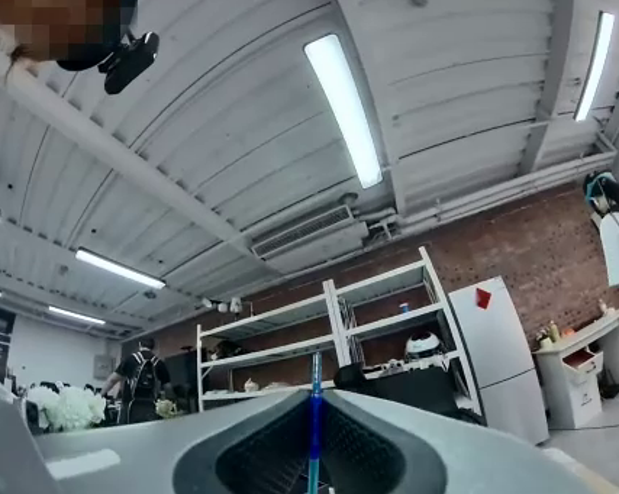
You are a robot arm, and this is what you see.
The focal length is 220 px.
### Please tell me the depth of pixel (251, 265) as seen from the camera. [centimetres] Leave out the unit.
335.2

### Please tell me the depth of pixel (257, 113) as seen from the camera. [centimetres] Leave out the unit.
161.0

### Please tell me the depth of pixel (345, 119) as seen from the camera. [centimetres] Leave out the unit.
136.4

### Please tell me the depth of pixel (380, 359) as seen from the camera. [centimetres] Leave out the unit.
209.5

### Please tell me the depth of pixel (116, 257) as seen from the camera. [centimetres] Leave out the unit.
254.3

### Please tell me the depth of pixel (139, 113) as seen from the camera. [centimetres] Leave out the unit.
135.7

